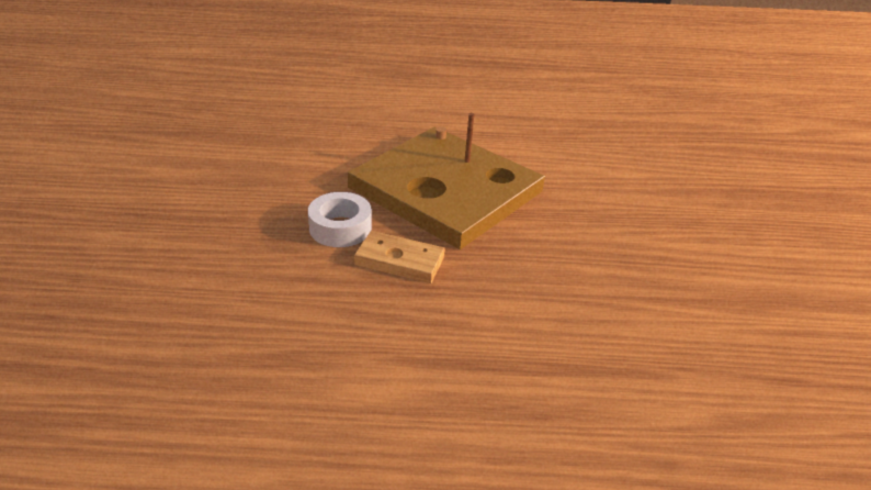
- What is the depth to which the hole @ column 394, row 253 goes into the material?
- Approximately 0.4 cm.
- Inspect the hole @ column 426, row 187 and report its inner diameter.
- Approximately 3.4 cm.
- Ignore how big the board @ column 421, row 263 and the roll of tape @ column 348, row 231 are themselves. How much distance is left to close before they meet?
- Approximately 0.4 cm.
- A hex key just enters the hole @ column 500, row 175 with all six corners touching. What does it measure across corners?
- Approximately 2.6 cm.
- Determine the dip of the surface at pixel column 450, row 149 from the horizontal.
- Approximately 0 deg.
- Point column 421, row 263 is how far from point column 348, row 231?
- Approximately 6.6 cm.
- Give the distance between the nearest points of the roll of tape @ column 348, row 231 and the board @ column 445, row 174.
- Approximately 2.1 cm.
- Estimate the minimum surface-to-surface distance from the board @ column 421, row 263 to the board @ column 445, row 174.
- Approximately 1.6 cm.
